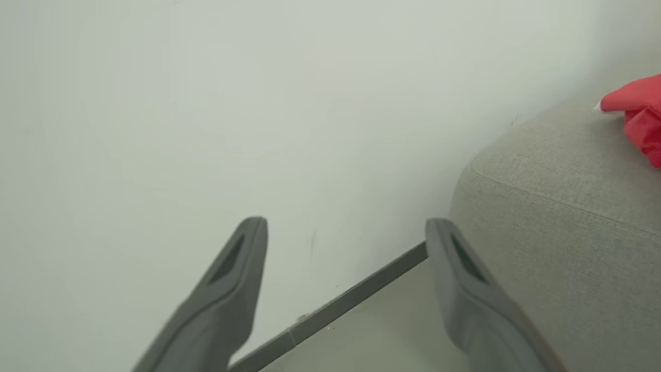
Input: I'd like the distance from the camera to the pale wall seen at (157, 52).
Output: 21.5 inches.
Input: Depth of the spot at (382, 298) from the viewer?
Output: 33.9 inches.
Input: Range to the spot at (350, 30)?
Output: 26.2 inches.
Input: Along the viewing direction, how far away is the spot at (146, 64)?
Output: 21.4 inches.
